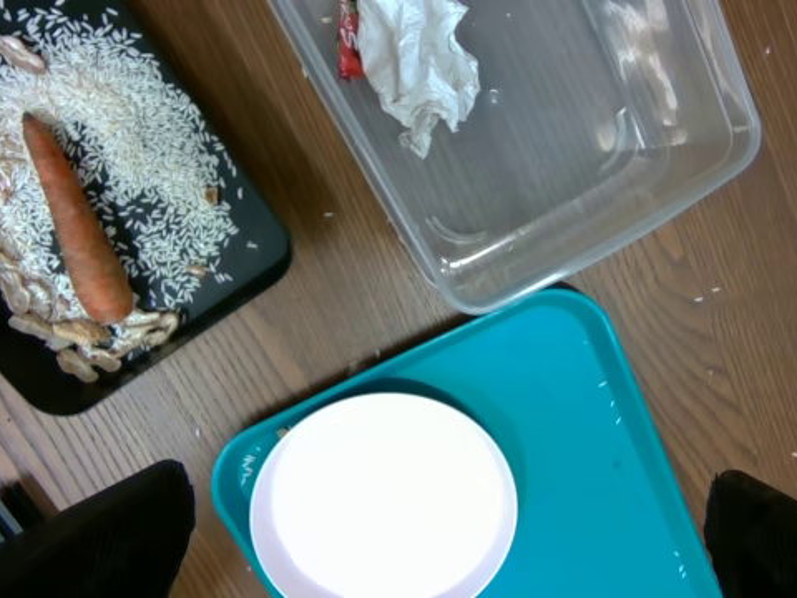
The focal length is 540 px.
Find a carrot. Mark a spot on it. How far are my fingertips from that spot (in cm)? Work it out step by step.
Where the fingertips would meet: pixel (447, 492), depth ~ 9.5 cm
Carrot: pixel (93, 266), depth ~ 31.2 cm
Forward = object depth - fingertip depth = 31.2 - 9.5 = 21.7 cm
Right of the fingertips ~ -20.8 cm
Down from the fingertips ~ -5.4 cm
Distance = sqrt(forward**2 + right**2 + down**2) = sqrt(21.7**2 + (-20.8)**2 + (-5.4)**2) = 30.5 cm
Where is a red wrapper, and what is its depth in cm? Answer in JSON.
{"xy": [352, 72], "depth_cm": 32.1}
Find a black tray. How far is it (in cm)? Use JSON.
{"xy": [53, 391], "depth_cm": 33.6}
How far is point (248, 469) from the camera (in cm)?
37.0
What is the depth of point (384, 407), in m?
0.37
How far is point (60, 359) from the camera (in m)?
0.34
